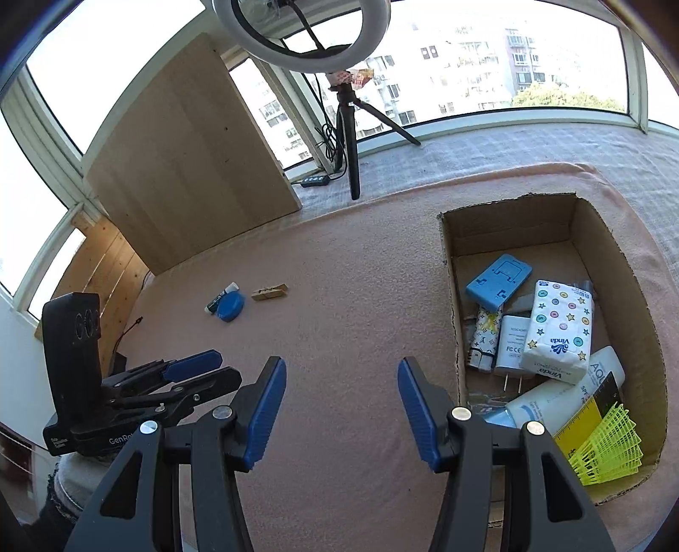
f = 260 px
Compared with pixel (443,436), is pixel (329,257) closer to the camera?
A) No
B) Yes
Answer:
A
Depth to pixel (252,408), please.
A) 5 centimeters
B) 8 centimeters
Answer:
B
Please tell me whether pixel (170,216) or pixel (471,176) is farther from the camera.
A) pixel (170,216)
B) pixel (471,176)
Answer:
A
For this image, determine the depth of pixel (388,121).
A) 69 centimeters
B) 39 centimeters
Answer:
B
Give me the depth of pixel (211,109).
A) 33 centimeters
B) 58 centimeters
Answer:
A
